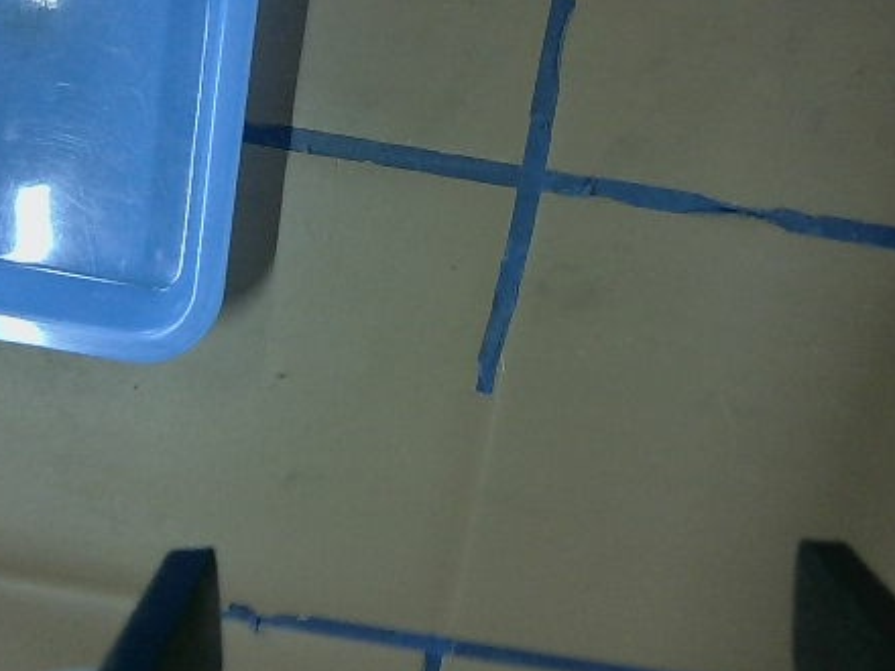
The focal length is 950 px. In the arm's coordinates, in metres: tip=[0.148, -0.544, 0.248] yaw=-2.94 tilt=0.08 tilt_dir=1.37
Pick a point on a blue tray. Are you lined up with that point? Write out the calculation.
Blue tray: pixel (17, 177)
Where the gripper would land: (477, 250)
Offset right in the picture ≈ -0.198 m
Offset up in the picture ≈ 0.036 m
Picture right, in the arm's axes = (cos(yaw), sin(yaw)) = (cos(-2.94), sin(-2.94)) = (-0.980, -0.200)
Picture up, in the arm's axes = (-sin(yaw), cos(yaw)) = (0.200, -0.980)
Move = offset right · picture right + offset up · picture up = -0.198 · (-0.980, -0.200) + 0.036 · (0.200, -0.980) = (0.201, 0.004) m
Goal = tip + move = (0.148, -0.544) + (0.201, 0.004) = (0.349, -0.540) m
Length of the move = √(0.201² + 0.004²) = 0.201 m
Lined up (within 0.02 m)? 0.201 ≥ 0.02, so no
